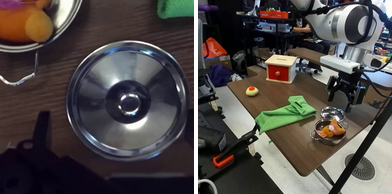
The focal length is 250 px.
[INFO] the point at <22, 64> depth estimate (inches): 8
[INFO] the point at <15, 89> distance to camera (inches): 8
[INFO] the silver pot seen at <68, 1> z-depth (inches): 7
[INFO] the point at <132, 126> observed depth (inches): 8
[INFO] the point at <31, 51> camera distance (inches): 8
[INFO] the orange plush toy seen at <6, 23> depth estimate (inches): 7
